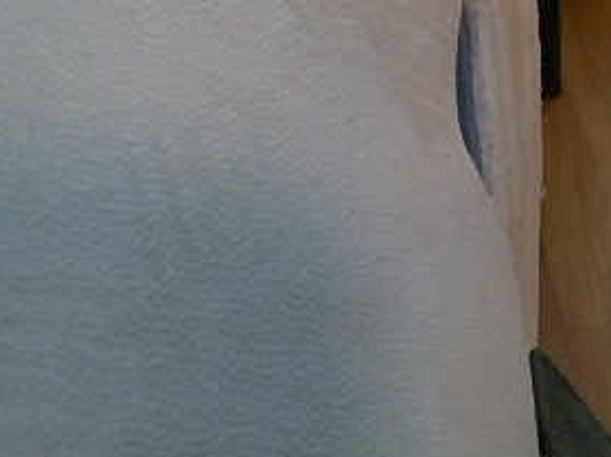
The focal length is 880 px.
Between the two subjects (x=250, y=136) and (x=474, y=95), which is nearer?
(x=250, y=136)

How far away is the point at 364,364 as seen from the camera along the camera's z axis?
0.062 m

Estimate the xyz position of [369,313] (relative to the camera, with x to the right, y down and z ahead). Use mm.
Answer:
(5, 6, 63)

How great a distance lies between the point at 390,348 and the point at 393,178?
0.044 feet

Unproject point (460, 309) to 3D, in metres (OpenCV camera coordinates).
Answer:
(0.013, 0.007, 0.070)

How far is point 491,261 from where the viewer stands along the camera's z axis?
0.077m

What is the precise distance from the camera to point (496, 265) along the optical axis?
0.078m

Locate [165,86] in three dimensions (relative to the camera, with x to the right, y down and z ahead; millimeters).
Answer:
(-10, -10, 62)

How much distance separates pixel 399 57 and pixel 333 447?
32 mm

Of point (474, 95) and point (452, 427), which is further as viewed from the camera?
point (474, 95)

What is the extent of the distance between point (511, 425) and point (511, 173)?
30 mm

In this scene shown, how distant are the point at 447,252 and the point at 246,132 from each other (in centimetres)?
2.0

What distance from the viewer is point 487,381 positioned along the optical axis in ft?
0.234

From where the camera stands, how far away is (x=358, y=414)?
2.42 inches

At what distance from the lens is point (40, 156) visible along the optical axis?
0.200ft

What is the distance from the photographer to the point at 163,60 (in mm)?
63

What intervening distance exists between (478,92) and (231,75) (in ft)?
0.104

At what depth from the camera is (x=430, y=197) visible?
0.071 metres

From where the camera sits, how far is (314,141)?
2.51 inches

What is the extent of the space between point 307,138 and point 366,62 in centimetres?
1.0
